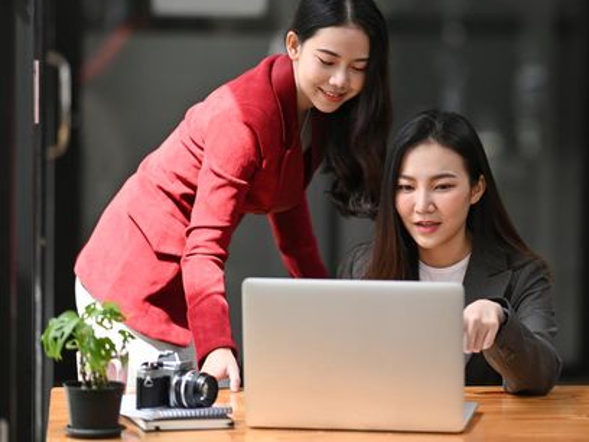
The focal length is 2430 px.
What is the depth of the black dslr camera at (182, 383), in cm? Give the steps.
Endpoints: (135, 383), (218, 383)
Actual size ~ 12.8 cm
Apparent size = 218 - 135 = 83 px
Distance = focal length * actual size / apparent size = 2430 * 12.8 / 83 = 374.7 cm
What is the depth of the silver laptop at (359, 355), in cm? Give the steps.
Endpoints: (242, 352), (464, 358)
Actual size ~ 32.6 cm
Apparent size = sqrt((464 - 242)**2 + (358 - 352)**2) = 222 px
Distance = focal length * actual size / apparent size = 2430 * 32.6 / 222 = 356.8 cm
